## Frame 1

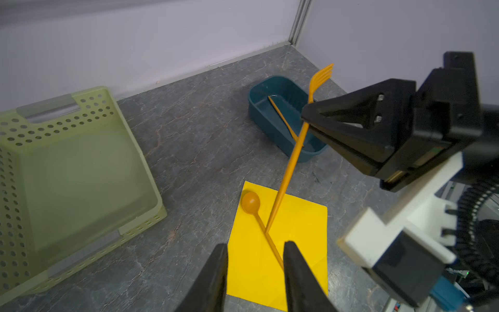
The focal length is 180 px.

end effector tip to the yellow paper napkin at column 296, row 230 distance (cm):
31.5
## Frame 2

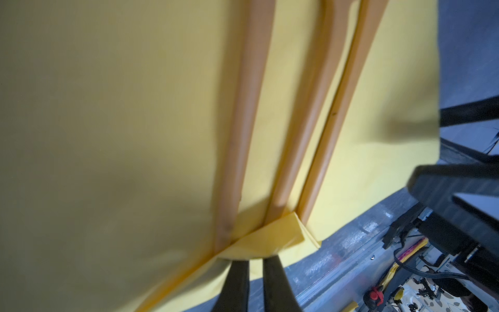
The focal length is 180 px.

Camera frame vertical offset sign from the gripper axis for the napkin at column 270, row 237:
up
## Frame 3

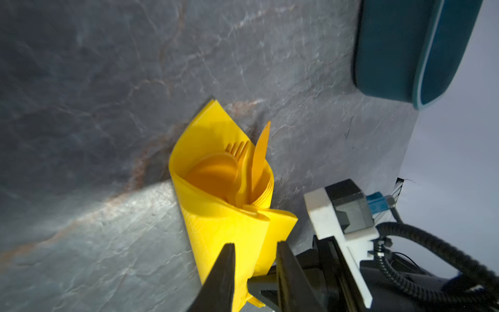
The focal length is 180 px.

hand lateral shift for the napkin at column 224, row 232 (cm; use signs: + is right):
-1.8
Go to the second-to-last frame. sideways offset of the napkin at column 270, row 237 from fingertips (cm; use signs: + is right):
+0.9
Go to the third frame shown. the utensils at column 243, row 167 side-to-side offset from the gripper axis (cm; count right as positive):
-0.6
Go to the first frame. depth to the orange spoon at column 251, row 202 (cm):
37.1
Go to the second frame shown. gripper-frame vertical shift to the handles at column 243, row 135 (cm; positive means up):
+6.6
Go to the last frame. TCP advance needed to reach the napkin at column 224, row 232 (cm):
2.3
